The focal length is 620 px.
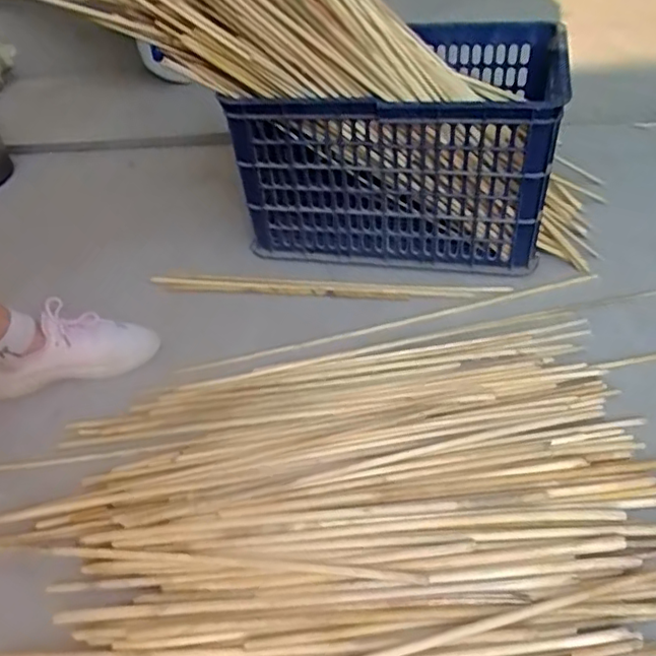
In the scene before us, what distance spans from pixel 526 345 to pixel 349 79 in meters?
0.43

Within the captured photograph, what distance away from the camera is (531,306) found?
0.91m

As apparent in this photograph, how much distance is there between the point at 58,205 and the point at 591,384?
1185 mm

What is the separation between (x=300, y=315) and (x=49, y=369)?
45.5cm

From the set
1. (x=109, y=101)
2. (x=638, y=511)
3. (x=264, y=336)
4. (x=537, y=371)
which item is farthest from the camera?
(x=109, y=101)

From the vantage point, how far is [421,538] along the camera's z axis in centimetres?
64.3

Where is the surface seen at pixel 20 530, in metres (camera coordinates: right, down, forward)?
(-0.344, 0.227, 0.692)

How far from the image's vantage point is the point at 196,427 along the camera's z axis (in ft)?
2.58

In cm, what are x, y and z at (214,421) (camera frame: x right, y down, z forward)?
(-14.6, 12.1, 79.6)

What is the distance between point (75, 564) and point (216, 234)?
0.81 metres

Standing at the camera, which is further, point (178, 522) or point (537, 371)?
point (537, 371)

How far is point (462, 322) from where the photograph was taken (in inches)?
35.62

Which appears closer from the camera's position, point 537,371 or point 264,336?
point 537,371

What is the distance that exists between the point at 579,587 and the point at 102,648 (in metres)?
0.46

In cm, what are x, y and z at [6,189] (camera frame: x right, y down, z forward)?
(-72.3, -31.2, 138.8)

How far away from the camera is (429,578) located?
611 mm

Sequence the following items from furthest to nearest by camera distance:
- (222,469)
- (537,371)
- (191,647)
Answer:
(537,371)
(222,469)
(191,647)

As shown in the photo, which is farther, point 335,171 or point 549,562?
point 335,171

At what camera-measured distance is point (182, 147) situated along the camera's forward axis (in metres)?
1.41

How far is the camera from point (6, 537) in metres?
0.68

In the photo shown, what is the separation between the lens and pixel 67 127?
5.656ft

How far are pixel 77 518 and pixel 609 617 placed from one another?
1.851 ft

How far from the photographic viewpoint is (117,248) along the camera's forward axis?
1384mm
